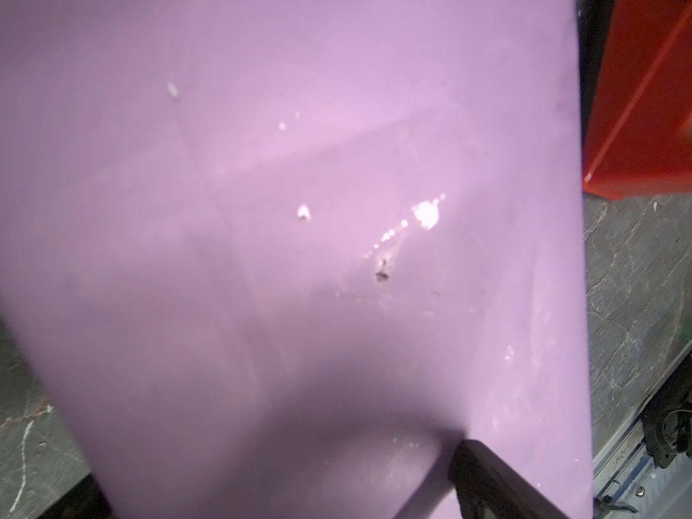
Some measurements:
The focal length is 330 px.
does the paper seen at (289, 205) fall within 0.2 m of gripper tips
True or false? true
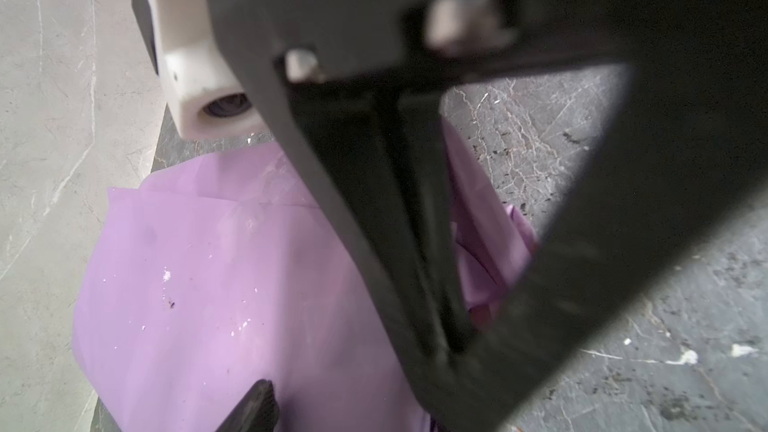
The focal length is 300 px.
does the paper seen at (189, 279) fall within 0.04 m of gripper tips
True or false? false
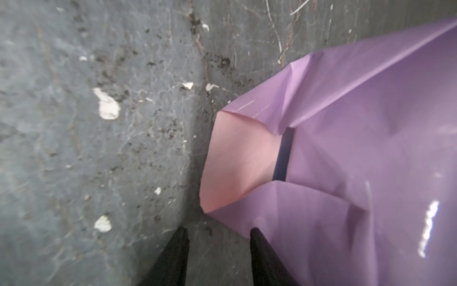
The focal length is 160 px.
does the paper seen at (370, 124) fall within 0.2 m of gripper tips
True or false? true
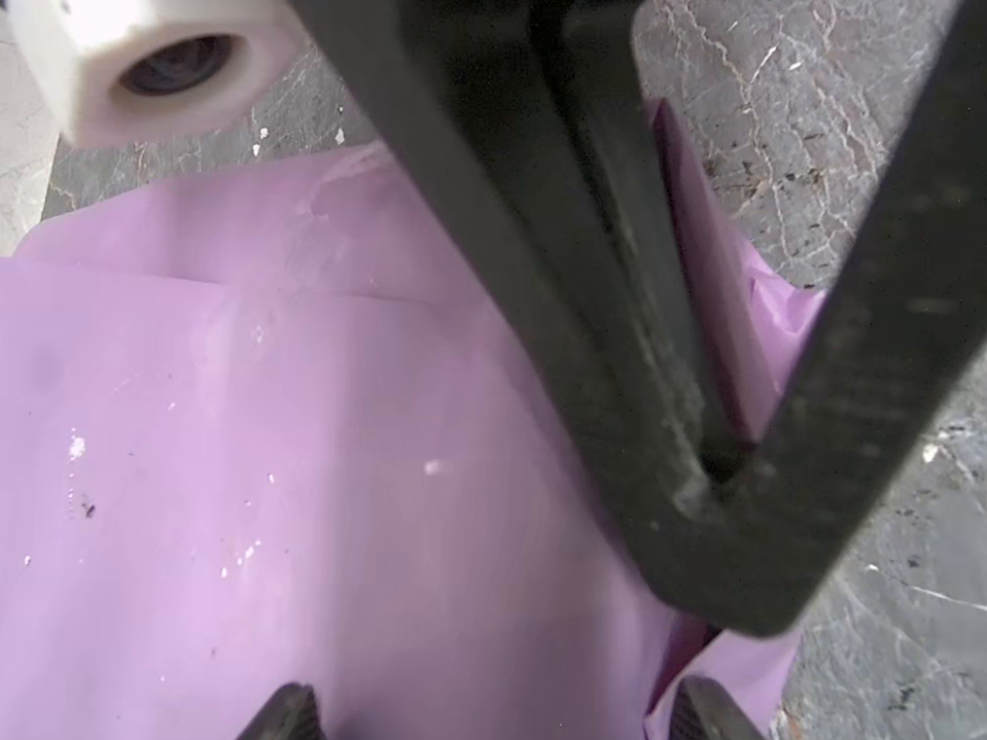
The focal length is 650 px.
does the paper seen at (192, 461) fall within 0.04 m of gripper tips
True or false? false
